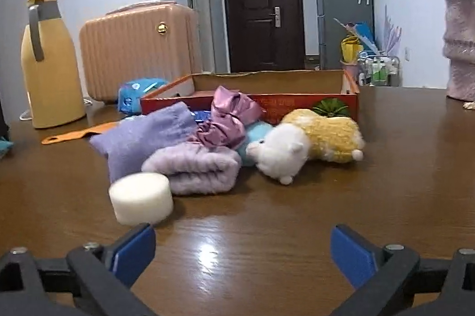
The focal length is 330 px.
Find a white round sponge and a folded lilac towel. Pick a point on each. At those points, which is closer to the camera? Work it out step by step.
White round sponge: pixel (141, 198), depth ≈ 29.1 cm
Folded lilac towel: pixel (194, 168), depth ≈ 34.0 cm
Depths: 29.1 < 34.0
Answer: white round sponge
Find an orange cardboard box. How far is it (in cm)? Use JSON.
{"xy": [302, 98], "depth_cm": 44.1}
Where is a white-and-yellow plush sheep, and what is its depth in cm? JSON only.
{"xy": [302, 145], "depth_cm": 35.4}
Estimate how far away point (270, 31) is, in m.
4.894
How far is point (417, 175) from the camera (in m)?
0.352
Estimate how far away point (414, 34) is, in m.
1.693
